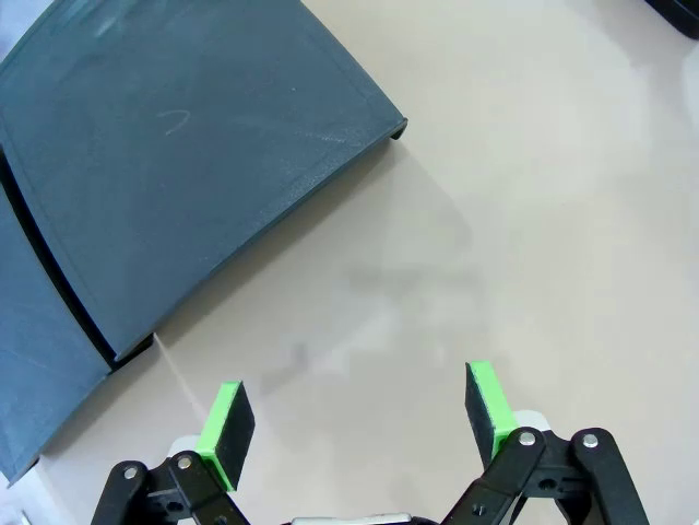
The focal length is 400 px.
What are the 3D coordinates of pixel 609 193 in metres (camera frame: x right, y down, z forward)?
(0.175, -0.052, 0.226)

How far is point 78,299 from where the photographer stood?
0.209 m

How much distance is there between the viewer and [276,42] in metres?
0.188

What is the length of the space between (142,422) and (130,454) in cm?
3.5

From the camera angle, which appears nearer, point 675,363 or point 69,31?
point 69,31

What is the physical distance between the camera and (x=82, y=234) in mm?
198

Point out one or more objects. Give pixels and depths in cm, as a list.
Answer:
- stand [186, 164]: 19.4 cm

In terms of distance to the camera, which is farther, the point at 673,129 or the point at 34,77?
the point at 673,129

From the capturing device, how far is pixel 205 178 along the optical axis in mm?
195

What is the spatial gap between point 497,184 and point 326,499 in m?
0.238

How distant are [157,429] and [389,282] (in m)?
0.207

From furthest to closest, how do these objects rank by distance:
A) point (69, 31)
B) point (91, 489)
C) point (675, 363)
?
point (91, 489), point (675, 363), point (69, 31)

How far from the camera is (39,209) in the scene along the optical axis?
196 mm

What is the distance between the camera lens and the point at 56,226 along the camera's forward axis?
0.648 ft

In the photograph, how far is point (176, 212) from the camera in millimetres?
196

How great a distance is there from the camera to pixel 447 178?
24.6cm

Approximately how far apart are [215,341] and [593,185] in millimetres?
279

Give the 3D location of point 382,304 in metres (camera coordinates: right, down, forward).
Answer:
(0.019, 0.022, 0.244)
